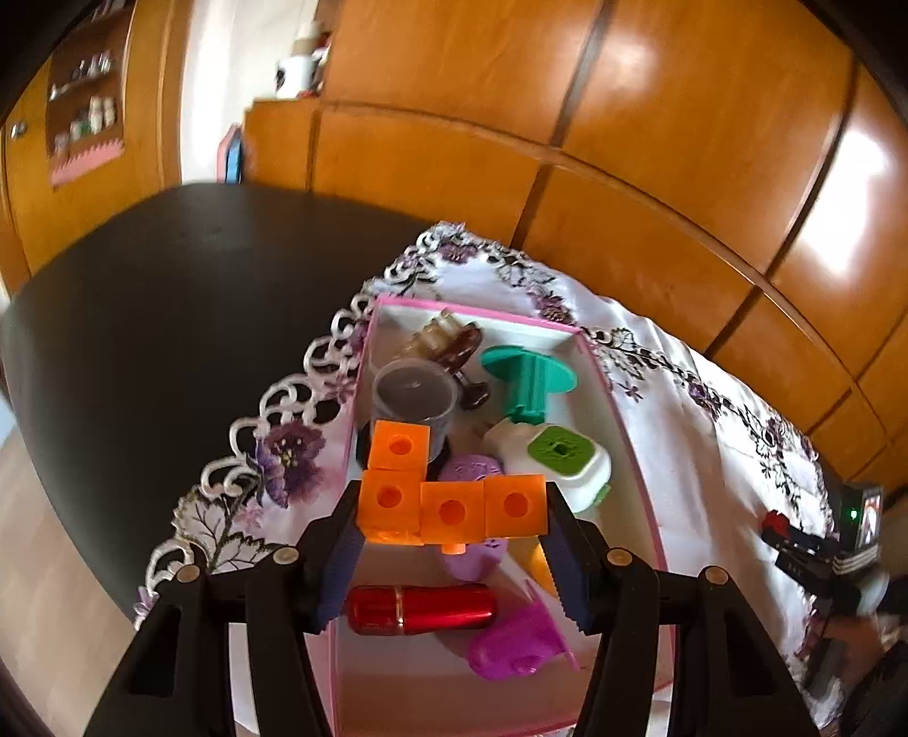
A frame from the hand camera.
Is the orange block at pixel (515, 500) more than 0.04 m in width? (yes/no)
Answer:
no
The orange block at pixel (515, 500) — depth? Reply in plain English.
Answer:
The camera's distance to the orange block at pixel (515, 500) comes out to 0.104 m.
